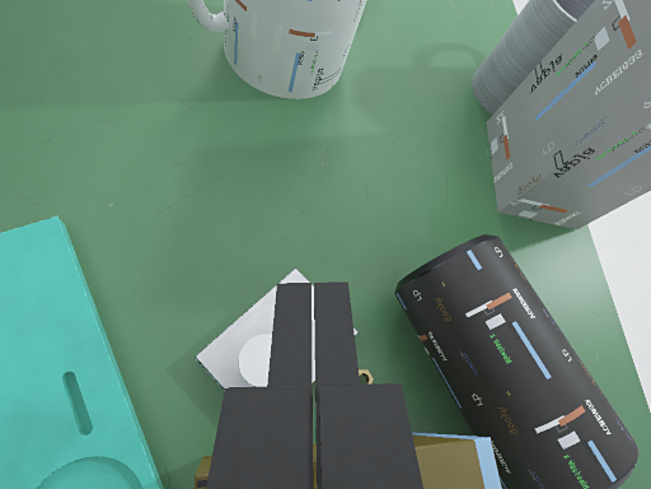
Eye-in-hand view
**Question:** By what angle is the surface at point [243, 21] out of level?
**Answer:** Approximately 90°

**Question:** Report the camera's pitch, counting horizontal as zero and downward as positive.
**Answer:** Approximately 62°

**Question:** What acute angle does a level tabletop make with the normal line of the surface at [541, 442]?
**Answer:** Approximately 45°

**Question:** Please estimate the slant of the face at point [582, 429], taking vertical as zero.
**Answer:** Approximately 78°

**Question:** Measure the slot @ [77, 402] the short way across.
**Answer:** Approximately 0.5 cm

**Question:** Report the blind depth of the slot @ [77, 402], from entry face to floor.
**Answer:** Approximately 0.5 cm

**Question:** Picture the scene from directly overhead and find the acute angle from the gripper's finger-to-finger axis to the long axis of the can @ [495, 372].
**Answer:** Approximately 64°

